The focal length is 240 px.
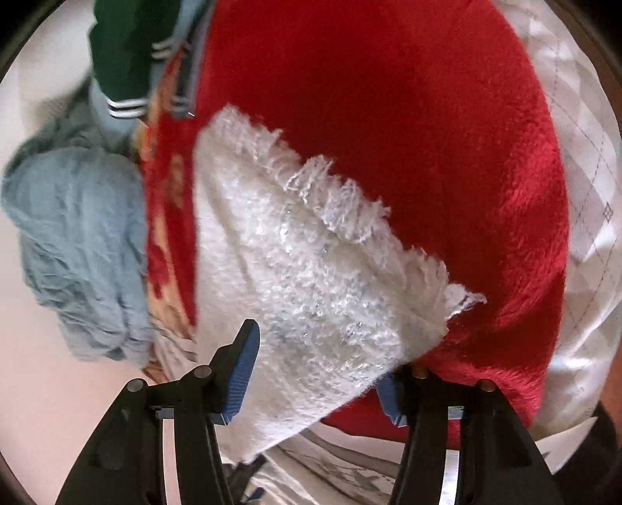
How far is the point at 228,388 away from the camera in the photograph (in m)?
0.069

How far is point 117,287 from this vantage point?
14.58 inches

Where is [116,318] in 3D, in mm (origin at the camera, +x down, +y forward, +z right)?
(126, 427, -451)

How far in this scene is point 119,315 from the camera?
422mm

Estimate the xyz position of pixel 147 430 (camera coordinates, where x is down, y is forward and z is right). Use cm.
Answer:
(5.1, 4.8, -4.9)

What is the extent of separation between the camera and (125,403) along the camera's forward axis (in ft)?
0.172

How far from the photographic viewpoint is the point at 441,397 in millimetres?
56

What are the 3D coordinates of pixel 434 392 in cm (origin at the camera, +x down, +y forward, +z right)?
(3.9, 5.9, 4.0)

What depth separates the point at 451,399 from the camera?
55mm

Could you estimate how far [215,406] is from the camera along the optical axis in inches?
2.46

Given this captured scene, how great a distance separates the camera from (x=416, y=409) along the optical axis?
56mm

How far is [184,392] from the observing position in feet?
0.205
